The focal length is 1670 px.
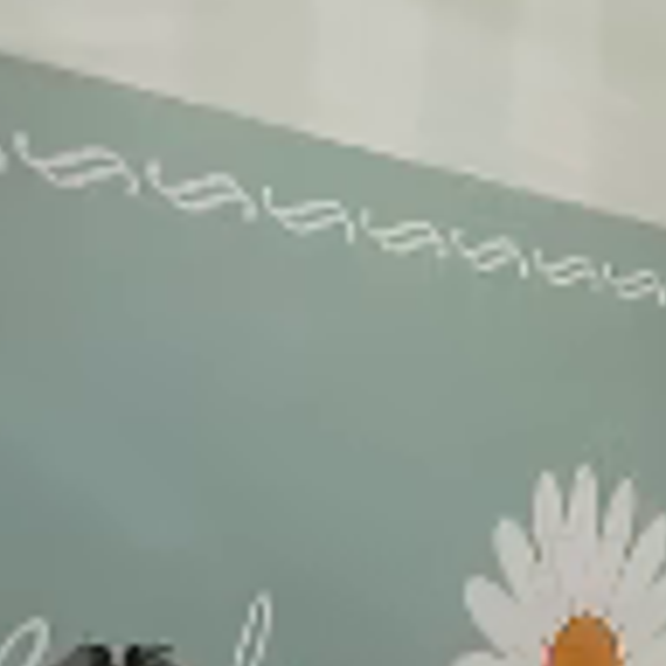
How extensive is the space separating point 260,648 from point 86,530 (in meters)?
0.06

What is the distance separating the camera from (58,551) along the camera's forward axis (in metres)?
0.32

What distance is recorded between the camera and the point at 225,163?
365 millimetres

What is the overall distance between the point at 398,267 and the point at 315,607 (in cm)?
8.5

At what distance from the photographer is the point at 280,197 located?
37.7 cm

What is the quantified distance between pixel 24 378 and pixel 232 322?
0.06 metres

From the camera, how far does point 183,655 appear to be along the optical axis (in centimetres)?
34.6

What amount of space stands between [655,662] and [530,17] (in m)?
0.18

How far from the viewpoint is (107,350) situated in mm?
336

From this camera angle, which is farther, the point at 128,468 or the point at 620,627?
the point at 620,627

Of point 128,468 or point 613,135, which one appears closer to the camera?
point 128,468

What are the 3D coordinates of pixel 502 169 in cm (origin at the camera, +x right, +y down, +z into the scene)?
(4.3, -4.1, 43.9)

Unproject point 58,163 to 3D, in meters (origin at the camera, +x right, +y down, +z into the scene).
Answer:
(-0.054, -0.034, 0.330)

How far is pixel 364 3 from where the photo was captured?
1.316 feet

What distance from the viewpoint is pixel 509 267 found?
439mm

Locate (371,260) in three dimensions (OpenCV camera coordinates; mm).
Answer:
(9, -17, 398)

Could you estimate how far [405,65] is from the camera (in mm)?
411

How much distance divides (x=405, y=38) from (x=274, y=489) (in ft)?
0.39

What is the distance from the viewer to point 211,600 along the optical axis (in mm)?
353
